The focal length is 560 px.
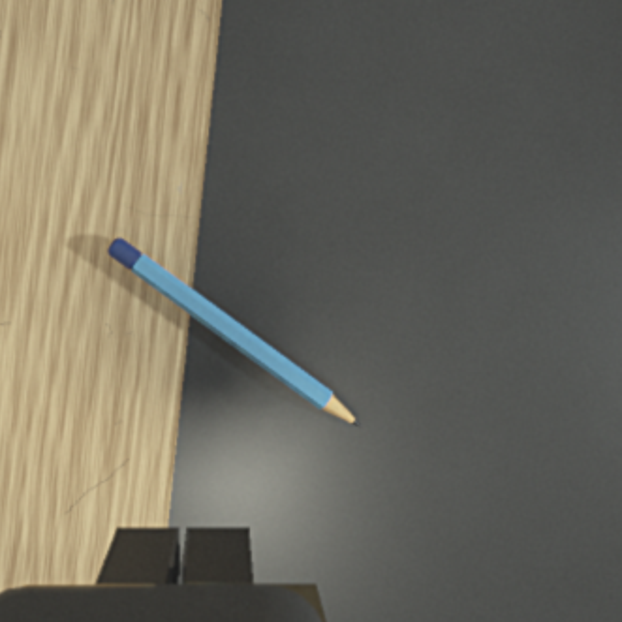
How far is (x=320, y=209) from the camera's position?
18.3cm

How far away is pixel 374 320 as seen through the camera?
18.9 cm

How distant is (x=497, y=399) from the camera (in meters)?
0.20

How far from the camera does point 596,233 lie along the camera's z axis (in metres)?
0.20

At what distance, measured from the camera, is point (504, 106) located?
18.9 cm

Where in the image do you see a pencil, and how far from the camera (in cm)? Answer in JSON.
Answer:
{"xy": [228, 327], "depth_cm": 17.6}

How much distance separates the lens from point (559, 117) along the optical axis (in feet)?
0.63
